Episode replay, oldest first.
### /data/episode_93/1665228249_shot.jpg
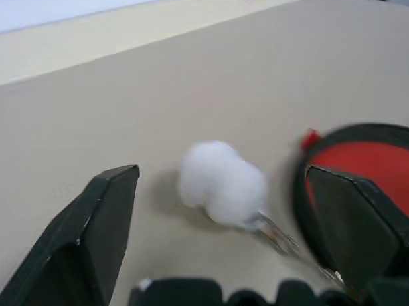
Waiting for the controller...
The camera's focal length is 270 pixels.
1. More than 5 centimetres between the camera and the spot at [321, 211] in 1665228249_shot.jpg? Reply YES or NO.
YES
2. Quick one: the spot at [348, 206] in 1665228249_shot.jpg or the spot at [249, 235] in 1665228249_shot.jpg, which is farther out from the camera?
the spot at [249, 235] in 1665228249_shot.jpg
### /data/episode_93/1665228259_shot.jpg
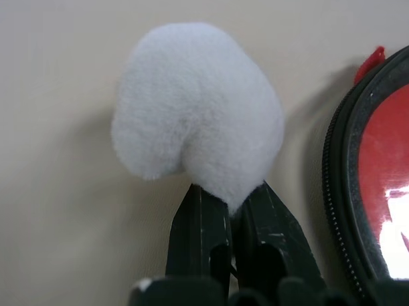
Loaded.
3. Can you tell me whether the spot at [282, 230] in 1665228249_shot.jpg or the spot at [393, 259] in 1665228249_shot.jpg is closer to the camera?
the spot at [393, 259] in 1665228249_shot.jpg
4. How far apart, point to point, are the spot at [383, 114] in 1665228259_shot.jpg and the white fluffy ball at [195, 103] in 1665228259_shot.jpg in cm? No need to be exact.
10 centimetres
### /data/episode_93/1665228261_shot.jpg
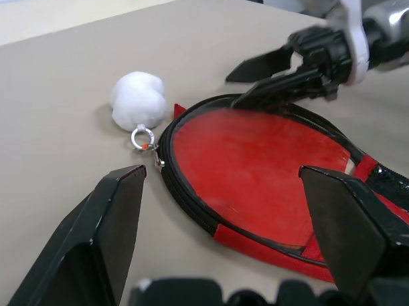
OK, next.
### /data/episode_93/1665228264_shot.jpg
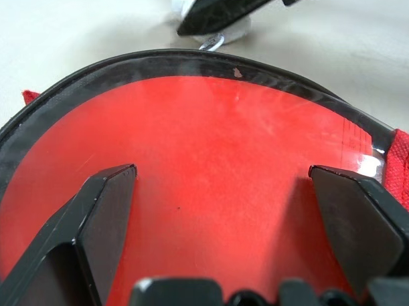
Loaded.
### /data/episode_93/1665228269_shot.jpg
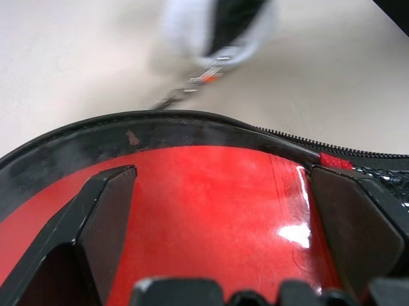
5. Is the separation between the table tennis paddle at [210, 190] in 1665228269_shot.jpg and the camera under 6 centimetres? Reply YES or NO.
NO
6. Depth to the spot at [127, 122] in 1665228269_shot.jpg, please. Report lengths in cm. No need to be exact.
12 centimetres
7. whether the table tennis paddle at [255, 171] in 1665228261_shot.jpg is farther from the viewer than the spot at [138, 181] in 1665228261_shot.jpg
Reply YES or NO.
YES
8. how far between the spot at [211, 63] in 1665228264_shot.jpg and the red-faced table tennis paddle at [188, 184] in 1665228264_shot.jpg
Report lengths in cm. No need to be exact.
8 centimetres
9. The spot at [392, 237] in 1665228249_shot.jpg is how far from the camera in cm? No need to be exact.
6 centimetres
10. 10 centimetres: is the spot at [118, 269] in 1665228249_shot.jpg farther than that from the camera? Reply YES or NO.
NO
